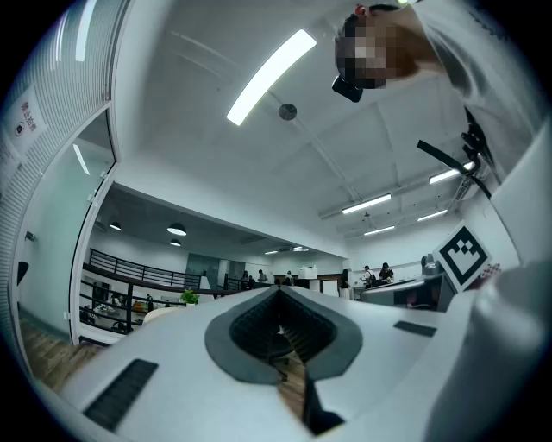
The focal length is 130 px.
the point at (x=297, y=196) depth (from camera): 4.06 meters
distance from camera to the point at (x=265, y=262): 8.66 meters
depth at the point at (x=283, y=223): 3.23 meters
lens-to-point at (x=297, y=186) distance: 3.72 meters
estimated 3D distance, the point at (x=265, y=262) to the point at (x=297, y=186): 6.43 meters
